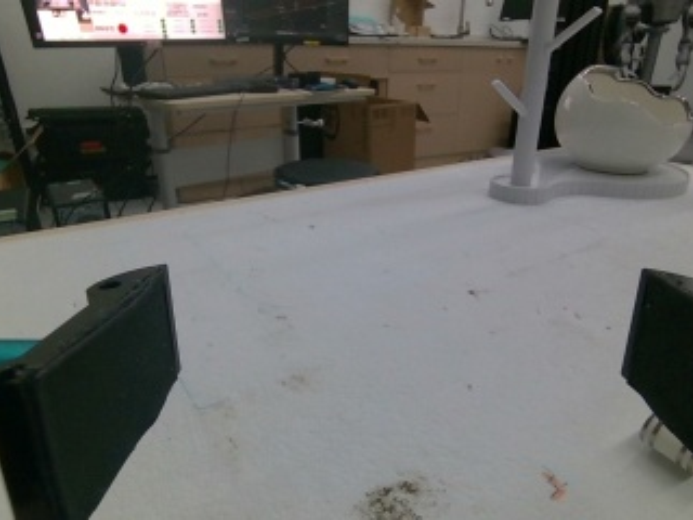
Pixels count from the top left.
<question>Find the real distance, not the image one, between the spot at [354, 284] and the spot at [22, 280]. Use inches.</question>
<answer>Estimated: 8.2 in.</answer>
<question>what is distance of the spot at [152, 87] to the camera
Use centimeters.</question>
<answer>Maybe 149.0 cm.</answer>
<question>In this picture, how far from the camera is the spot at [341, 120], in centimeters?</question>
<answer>The spot at [341, 120] sits about 231.1 cm away.</answer>
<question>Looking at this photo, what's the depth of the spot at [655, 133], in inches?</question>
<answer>It's roughly 18.1 in from the lens.</answer>
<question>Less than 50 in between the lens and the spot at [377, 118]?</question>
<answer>nope</answer>
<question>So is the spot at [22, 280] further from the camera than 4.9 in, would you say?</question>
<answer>yep</answer>
